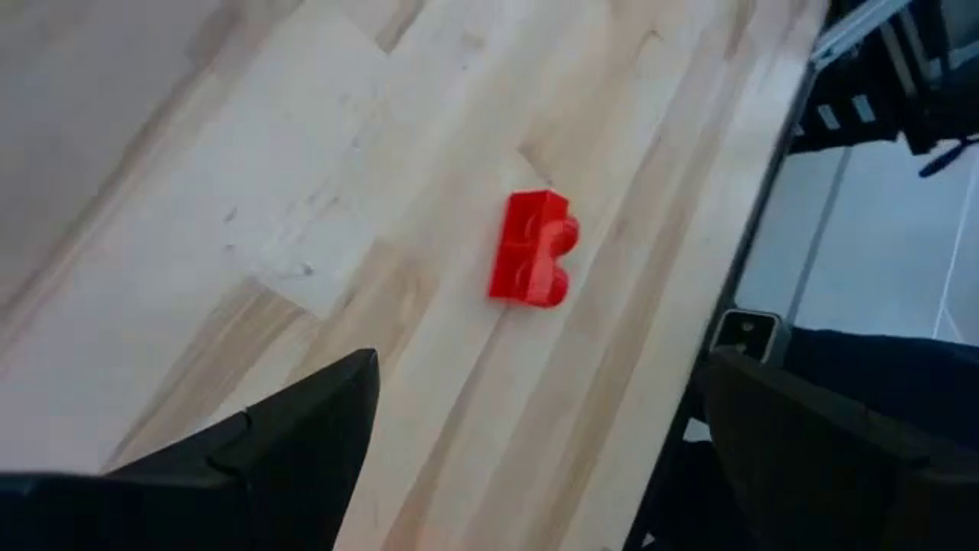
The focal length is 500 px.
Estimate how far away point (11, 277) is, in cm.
17.4
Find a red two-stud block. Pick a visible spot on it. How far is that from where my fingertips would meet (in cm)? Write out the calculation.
Where the fingertips would meet: at (539, 366), depth ≈ 11.0 cm
Red two-stud block: at (539, 238), depth ≈ 26.6 cm
Forward = object depth − fingertip depth = 26.6 − 11.0 = 15.6 cm
Right of the fingertips ≈ 1.4 cm
Down from the fingertips ≈ -4.2 cm
Total distance = √(forward² + right² + down²) = √(15.6² + 1.4² + (-4.2)²) = 16.2 cm
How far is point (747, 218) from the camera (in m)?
0.435
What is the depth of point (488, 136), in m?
0.283
